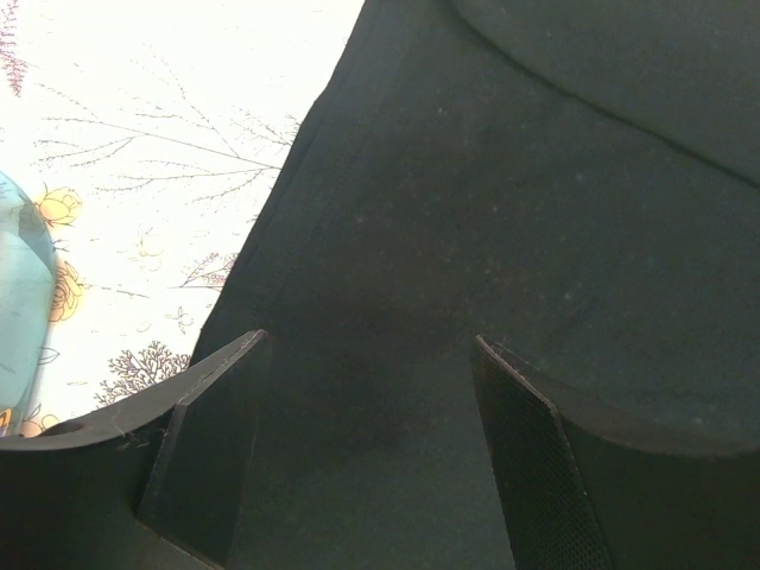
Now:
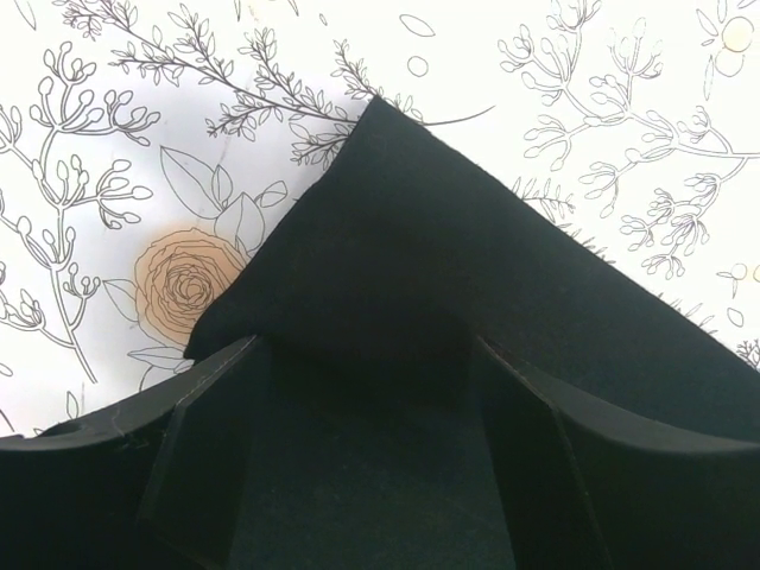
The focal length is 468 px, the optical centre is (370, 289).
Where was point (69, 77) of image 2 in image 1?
out of view
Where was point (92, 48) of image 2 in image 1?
out of view
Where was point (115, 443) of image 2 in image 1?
on the gripper
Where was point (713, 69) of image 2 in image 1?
out of view
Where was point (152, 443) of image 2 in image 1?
on the gripper
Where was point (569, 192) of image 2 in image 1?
out of view
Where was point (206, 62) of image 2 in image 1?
out of view
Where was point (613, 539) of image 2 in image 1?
on the gripper
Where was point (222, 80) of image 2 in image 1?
out of view
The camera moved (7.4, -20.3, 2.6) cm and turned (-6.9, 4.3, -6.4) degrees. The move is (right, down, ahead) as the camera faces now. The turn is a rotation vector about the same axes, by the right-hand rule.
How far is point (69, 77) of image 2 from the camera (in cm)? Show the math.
Match in image 1: out of view, so can't triangulate
Estimated depth ≈ 13.3 cm
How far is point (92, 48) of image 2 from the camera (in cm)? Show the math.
Match in image 1: out of view, so can't triangulate
Estimated depth ≈ 13.2 cm
